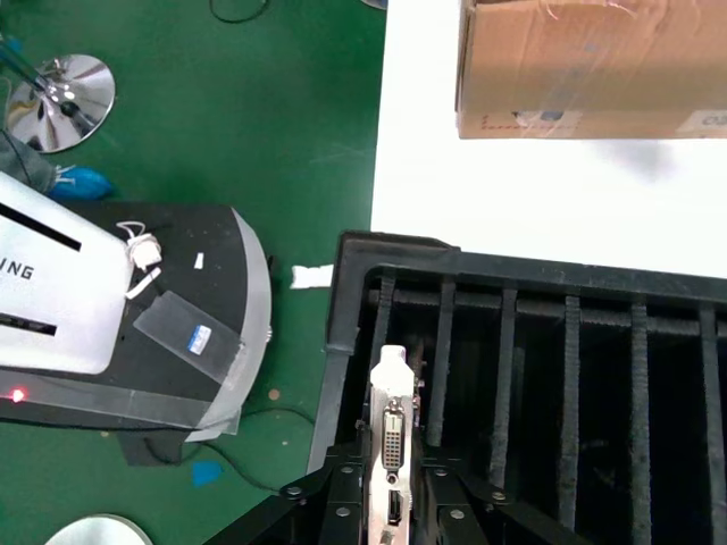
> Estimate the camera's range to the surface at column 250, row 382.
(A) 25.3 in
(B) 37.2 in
(B)
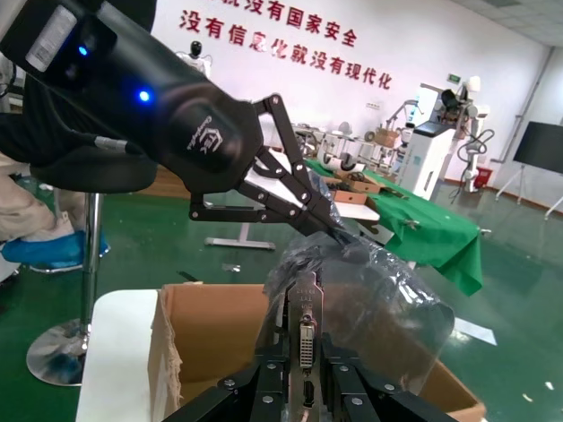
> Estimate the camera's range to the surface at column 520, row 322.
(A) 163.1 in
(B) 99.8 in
(B)
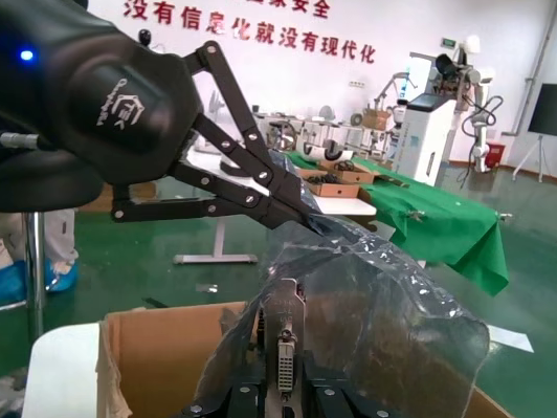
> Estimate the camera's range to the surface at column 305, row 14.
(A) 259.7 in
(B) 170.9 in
(A)
